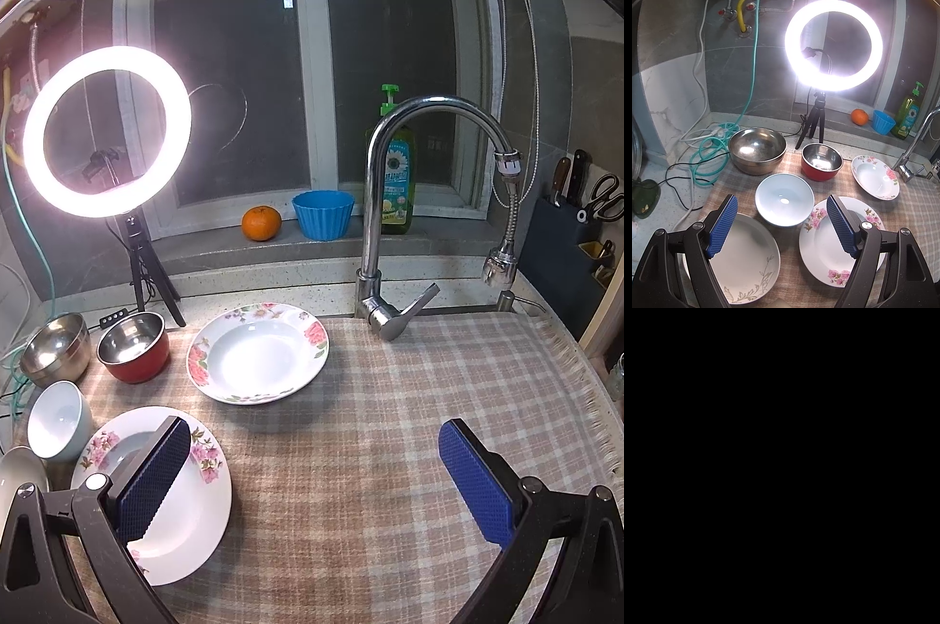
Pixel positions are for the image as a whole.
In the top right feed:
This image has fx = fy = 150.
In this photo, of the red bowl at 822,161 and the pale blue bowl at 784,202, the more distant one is the red bowl.
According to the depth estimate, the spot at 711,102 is 0.55 m from the camera.
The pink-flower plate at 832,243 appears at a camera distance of 0.25 m.
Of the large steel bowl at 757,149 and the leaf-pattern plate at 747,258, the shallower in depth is the leaf-pattern plate.
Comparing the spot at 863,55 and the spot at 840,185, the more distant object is the spot at 863,55.
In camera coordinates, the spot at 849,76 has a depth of 0.34 m.
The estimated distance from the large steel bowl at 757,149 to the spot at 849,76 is 0.33 m.
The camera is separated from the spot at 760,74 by 0.45 m.
